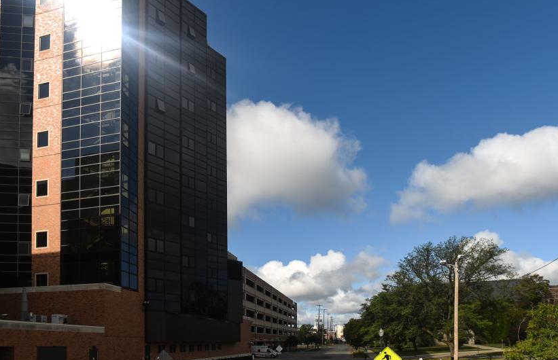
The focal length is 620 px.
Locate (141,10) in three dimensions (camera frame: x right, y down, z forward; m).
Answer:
(-12.19, -15.08, 53.74)

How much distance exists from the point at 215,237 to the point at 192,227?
5477 millimetres

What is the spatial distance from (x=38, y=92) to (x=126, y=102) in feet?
26.4

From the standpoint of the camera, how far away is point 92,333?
39150 mm

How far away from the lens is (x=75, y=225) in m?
46.2

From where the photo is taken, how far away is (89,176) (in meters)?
46.4

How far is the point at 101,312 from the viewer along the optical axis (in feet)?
138

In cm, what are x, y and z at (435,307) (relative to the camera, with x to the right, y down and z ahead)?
(1762, 1441, 7315)

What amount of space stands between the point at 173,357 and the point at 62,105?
23988 millimetres

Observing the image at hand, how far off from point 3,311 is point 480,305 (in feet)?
183

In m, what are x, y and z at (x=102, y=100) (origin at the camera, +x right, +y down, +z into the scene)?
(-13.70, -6.15, 47.12)

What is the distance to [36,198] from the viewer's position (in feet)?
157

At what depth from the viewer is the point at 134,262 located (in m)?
48.1

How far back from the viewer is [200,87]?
64.4 metres

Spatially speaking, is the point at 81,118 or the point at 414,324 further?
the point at 414,324

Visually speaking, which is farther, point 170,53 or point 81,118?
point 170,53

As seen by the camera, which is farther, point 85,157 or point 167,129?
point 167,129

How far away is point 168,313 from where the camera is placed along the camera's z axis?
52720 mm

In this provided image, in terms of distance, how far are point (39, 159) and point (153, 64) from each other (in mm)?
13262

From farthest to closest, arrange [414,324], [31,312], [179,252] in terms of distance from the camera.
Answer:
1. [414,324]
2. [179,252]
3. [31,312]

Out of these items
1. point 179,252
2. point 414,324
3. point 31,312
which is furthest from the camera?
point 414,324

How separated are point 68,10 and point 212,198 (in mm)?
24315

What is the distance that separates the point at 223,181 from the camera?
67.8 m
